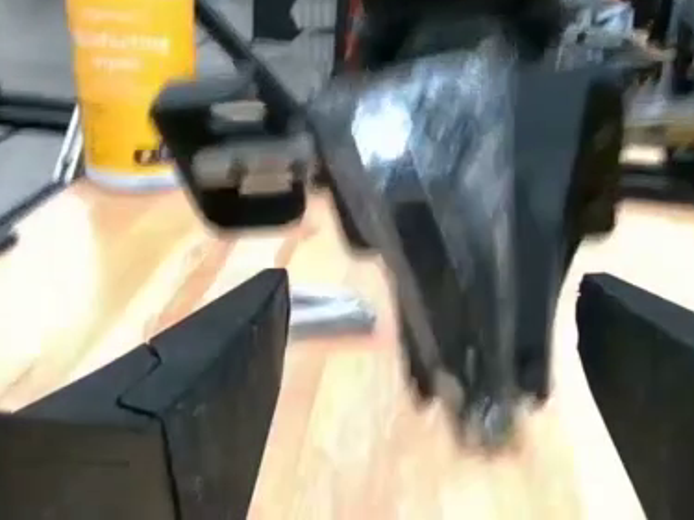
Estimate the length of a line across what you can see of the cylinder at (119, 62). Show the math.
Physical size: about 10.1 cm
Edge pixels: (75, 67), (194, 56)
Apparent size = sqrt((194 - 75)^2 + (67 - 56)^2) = 120 px
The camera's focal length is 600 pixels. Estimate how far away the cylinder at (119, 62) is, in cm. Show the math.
Distance = focal length * physical size / apparent size = 600 * 10.1 / 120 = 50.5 cm
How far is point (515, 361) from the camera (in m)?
0.111
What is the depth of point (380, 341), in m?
0.390
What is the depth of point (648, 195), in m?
0.632
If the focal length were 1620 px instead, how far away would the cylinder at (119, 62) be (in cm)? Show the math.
Distance = focal length * physical size / apparent size = 1620 * 10.1 / 120 = 136.3 cm
